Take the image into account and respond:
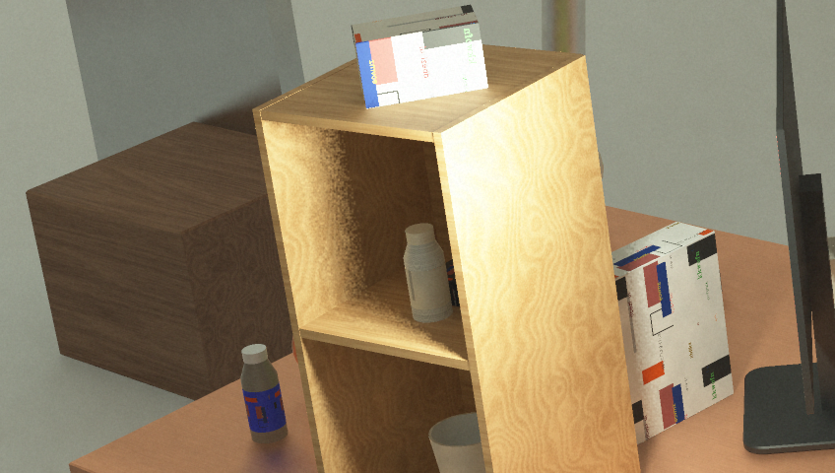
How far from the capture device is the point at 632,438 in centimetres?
298.2

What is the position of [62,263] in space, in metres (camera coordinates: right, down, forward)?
(-0.695, 0.053, 5.283)

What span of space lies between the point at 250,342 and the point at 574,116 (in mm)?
2335

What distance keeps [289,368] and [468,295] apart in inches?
31.02

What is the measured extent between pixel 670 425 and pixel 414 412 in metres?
0.306

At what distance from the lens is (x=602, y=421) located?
293.3 cm

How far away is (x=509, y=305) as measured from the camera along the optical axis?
2.782m

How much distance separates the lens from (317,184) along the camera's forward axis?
290.3 centimetres

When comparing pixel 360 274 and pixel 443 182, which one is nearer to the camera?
pixel 443 182

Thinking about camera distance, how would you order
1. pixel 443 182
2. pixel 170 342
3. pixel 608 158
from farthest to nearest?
1. pixel 608 158
2. pixel 170 342
3. pixel 443 182

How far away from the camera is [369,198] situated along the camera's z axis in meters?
2.972

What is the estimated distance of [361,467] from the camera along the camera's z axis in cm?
301.8

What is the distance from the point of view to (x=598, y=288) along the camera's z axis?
2.897 meters

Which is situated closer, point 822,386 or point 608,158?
point 822,386

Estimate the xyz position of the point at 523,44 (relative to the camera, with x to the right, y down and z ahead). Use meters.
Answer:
(0.271, -0.490, 6.905)

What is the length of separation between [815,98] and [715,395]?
309.4 cm

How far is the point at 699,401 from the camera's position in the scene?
10.394 feet
